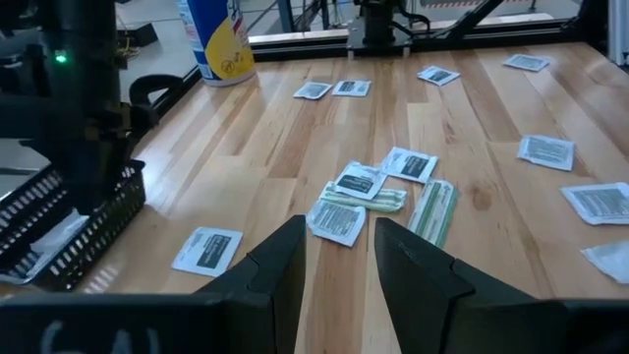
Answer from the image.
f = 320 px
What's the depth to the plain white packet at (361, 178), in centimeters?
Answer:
37.2 centimeters.
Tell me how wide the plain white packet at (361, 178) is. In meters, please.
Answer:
0.050 meters.
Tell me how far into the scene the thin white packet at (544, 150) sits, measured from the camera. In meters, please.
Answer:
0.368 meters.
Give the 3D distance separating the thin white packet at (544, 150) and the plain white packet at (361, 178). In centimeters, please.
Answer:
21.6 centimeters.
